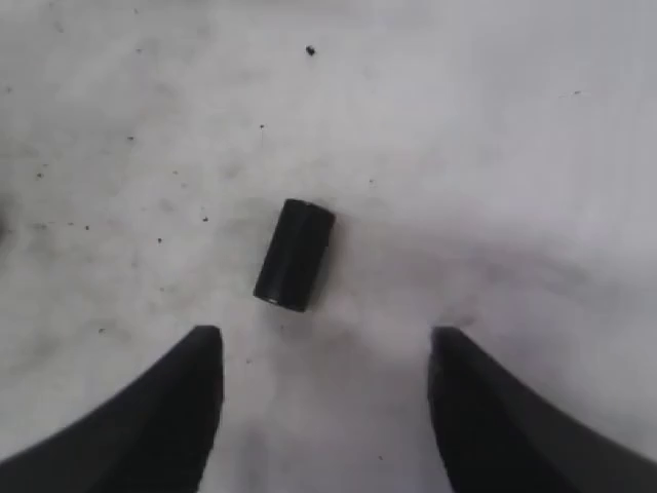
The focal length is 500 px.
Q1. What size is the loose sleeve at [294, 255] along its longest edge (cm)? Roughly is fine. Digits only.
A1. 3

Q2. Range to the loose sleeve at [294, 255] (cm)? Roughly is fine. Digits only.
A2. 16

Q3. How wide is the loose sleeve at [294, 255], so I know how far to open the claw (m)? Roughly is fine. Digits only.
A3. 0.02

